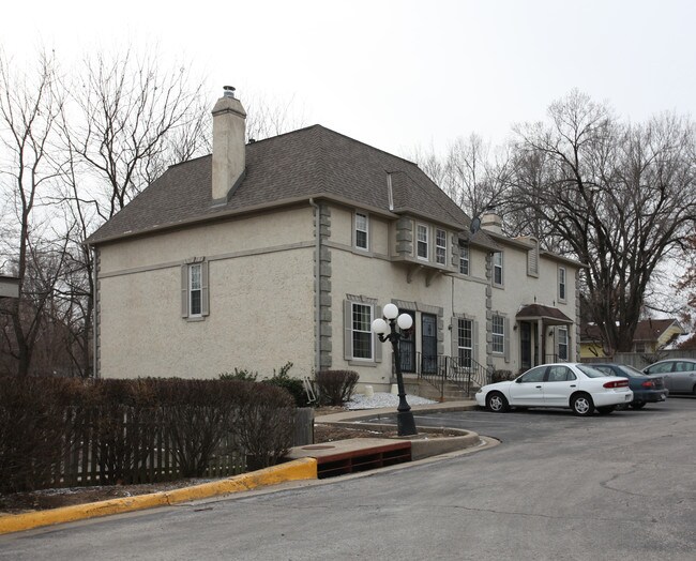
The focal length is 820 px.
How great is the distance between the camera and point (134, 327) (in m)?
29.4

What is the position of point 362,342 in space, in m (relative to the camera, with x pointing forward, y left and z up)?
(25.77, -0.45, -1.93)

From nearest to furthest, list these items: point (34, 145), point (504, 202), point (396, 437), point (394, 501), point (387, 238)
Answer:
point (394, 501) < point (396, 437) < point (387, 238) < point (34, 145) < point (504, 202)

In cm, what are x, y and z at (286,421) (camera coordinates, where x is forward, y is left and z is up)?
(1338, 100, -229)

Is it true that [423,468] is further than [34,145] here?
No

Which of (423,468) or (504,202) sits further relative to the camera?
(504,202)

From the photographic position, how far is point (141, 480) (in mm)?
11578

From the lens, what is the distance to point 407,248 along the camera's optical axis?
2688 cm

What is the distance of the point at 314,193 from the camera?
24234 millimetres

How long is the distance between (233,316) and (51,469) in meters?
15.8

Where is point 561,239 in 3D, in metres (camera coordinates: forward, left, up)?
(48.31, -12.55, 2.42)

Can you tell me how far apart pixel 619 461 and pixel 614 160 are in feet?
116

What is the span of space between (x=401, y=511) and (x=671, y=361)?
80.5ft

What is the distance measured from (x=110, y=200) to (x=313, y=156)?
16489mm

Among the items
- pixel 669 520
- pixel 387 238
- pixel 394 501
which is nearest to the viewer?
pixel 669 520

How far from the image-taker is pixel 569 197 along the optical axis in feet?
152

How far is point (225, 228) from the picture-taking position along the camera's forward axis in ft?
87.8

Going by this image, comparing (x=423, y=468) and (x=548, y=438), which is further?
(x=548, y=438)

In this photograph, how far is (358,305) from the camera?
84.2 ft

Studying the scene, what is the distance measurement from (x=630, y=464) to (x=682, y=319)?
138 ft

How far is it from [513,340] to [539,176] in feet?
52.1

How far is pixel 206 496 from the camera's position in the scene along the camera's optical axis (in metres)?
10.9

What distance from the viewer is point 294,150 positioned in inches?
1094
